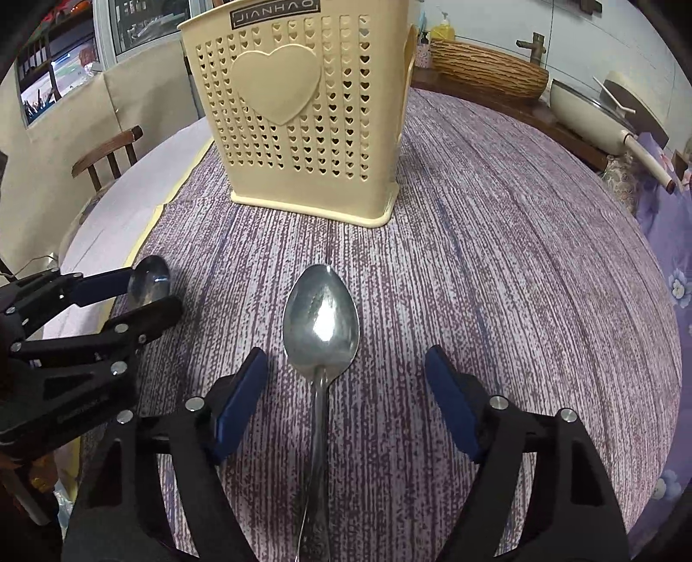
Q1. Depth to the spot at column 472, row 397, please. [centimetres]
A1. 7.3

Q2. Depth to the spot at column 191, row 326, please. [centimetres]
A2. 13.3

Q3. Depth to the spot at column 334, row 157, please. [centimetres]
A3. 14.5

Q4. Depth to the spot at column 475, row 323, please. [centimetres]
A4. 13.2

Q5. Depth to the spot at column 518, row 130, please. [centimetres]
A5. 33.8

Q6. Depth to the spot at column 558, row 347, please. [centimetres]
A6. 11.9

